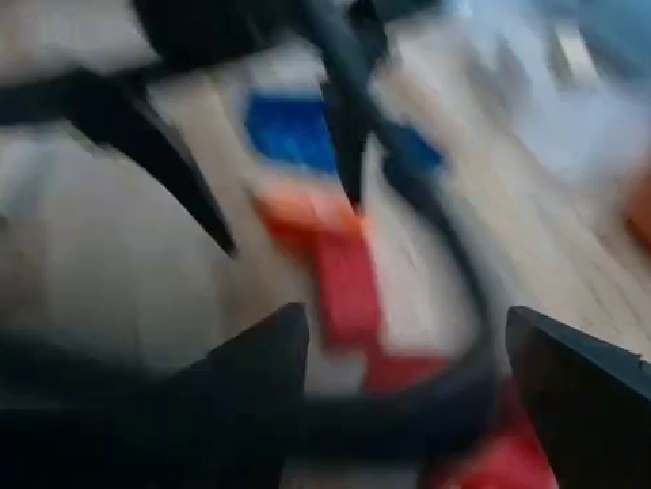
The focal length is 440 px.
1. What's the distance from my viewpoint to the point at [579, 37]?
399 mm, roughly.
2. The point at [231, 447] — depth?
I'd say 65 mm.
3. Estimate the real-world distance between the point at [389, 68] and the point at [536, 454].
Roughly 338 mm in a straight line.
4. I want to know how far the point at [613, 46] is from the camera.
I'd estimate 387 mm.
